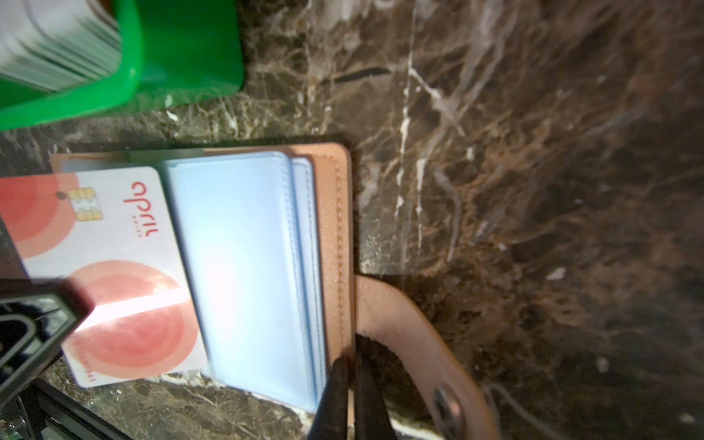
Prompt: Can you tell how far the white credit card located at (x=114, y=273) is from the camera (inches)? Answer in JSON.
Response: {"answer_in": 3.6}

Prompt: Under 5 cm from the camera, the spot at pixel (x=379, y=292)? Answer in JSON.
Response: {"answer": false}

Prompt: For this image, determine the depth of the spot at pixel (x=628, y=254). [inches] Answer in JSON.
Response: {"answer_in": 2.4}

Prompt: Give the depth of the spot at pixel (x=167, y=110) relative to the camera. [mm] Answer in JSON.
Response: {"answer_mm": 102}

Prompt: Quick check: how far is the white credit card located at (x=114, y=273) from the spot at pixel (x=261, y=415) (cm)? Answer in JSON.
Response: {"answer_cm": 9.2}

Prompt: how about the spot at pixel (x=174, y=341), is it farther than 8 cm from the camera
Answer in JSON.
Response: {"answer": true}

